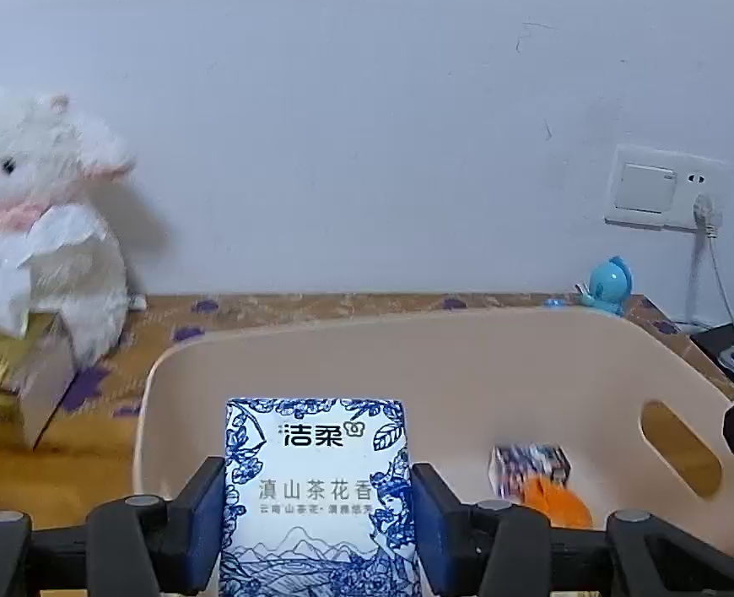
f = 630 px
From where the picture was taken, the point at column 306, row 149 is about 21.7 inches away.
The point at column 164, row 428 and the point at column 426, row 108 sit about 15.3 inches from each other.
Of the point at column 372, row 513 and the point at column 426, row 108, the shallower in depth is the point at column 372, row 513.
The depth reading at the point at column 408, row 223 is 23.7 inches.
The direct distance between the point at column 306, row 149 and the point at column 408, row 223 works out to 4.8 inches.
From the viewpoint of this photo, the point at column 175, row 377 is 11.6 inches away.
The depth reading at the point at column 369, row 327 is 13.2 inches.
